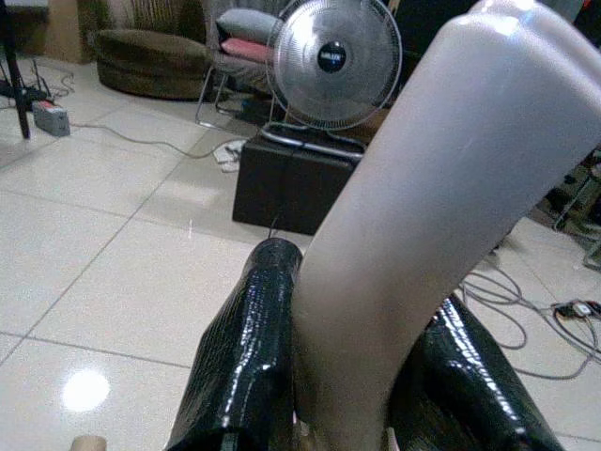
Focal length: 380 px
I'd like the distance from the camera to the spot at (353, 28). In cm, please. Roughly is fine.
112
Please report the distance between the lens and the spot at (329, 84). In cm, please. Roughly is fine.
117
Tell me the distance from the camera to the fan at (332, 62). In cm, please. Roughly is fine.
115
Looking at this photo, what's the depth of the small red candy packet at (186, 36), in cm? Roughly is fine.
small red candy packet not visible
